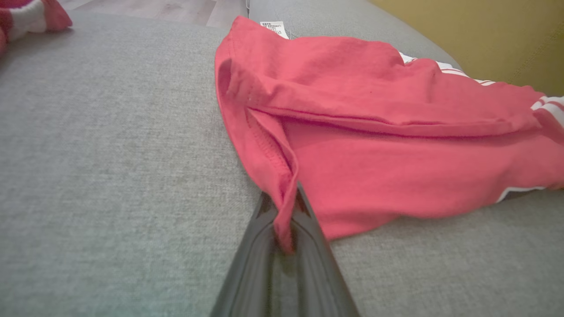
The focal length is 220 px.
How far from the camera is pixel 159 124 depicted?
0.11 metres

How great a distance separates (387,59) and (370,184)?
17.5cm

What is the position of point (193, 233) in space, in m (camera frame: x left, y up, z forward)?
(0.034, -0.024, 0.081)

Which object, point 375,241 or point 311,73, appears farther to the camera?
point 311,73

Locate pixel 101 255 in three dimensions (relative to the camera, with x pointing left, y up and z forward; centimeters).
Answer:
(6.1, -2.9, 7.0)

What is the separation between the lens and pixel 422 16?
775mm

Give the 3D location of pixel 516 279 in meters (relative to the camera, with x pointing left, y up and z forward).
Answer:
(-0.113, -0.054, 0.097)

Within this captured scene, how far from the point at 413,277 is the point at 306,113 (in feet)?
0.30

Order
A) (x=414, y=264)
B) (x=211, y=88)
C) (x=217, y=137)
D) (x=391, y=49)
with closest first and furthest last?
1. (x=414, y=264)
2. (x=217, y=137)
3. (x=211, y=88)
4. (x=391, y=49)

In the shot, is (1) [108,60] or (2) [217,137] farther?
(1) [108,60]

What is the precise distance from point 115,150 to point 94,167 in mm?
11

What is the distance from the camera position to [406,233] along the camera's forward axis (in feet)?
0.33

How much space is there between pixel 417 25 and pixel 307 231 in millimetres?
1053

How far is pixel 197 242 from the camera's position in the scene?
0.260 feet

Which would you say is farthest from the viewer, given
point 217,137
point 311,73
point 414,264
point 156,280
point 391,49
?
point 391,49

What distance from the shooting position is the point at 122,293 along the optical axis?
0.07m

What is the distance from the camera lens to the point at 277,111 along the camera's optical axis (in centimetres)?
11.8

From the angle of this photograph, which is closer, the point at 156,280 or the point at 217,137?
the point at 156,280

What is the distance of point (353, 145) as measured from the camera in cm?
11.9

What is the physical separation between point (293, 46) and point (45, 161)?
0.19 metres

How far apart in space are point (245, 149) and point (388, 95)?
12.8 cm

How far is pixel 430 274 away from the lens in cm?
9.0

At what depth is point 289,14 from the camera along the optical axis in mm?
513
